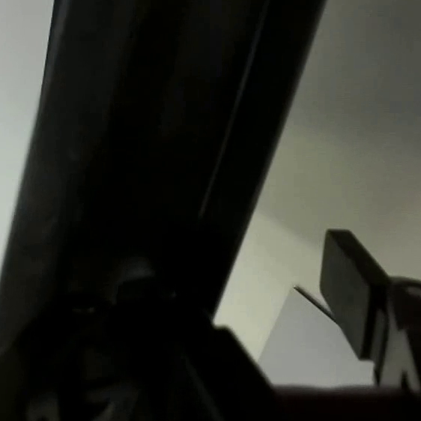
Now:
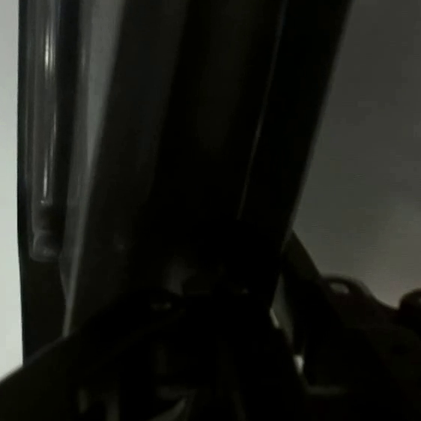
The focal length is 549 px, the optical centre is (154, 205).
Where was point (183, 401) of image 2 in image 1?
on the gripper
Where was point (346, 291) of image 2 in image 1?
on the gripper
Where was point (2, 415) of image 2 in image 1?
on the gripper
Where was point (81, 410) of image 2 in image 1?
on the gripper
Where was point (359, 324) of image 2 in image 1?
on the gripper
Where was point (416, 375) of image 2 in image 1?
on the gripper
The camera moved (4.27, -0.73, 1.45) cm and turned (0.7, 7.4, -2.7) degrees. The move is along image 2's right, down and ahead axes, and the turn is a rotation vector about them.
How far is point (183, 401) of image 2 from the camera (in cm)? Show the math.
In image 1: it moves with the camera, so can't triangulate
Depth by eye: about 12.4 cm
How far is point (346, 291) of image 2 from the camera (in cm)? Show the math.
In image 1: it moves with the camera, so can't triangulate
Depth by eye: about 12.7 cm
